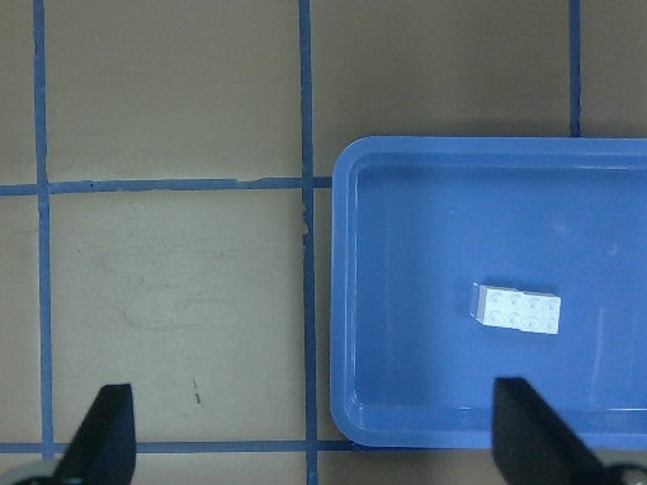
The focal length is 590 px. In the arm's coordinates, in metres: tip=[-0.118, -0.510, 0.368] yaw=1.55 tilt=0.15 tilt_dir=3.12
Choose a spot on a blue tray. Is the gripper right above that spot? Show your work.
Blue tray: at (560, 217)
Where the gripper would land: (281, 262)
Gap right in the image ≈ 0.251 m
Gap up in the image ≈ 0.035 m
Image right, in the arm's axes = (cos(yaw), sin(yaw)) = (cos(1.55), sin(1.55)) = (0.021, 1.000)
Image up, in the arm's axes = (-sin(yaw), cos(yaw)) = (-1.000, 0.021)
Move = gap right · image right + gap up · image up = 0.251 · (0.021, 1.000) + 0.035 · (-1.000, 0.021) = (-0.030, 0.252) m
Goal = tip + move = (-0.118, -0.510) + (-0.030, 0.252) = (-0.148, -0.258) m
Distance to move = √((-0.030)² + 0.252²) = 0.254 m
Lined up (within 0.02 m)? 0.254 ≥ 0.02, so no
